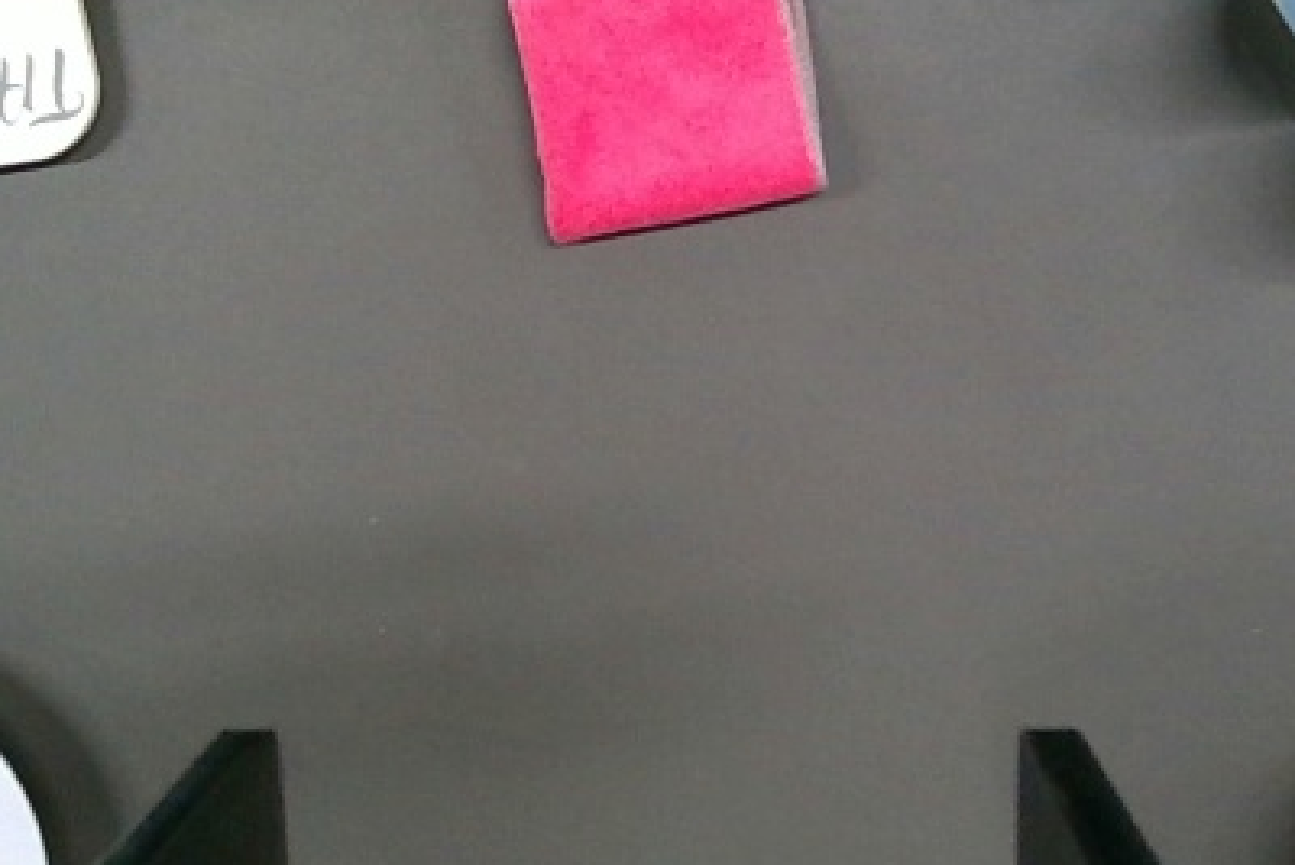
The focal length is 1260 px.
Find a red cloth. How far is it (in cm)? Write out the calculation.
Location: (668, 66)
Opposite edges: (532, 100), (804, 54)
Apparent span = √((804 - 532)² + (100 - 54)²) = 276 px
Physical span ≈ 11.6 cm
Depth = focal length × physical span / apparent span = 1260 × 11.6 / 276 = 53.0 cm
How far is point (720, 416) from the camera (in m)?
0.57
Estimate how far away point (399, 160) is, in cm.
55.3
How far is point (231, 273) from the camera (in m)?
0.56
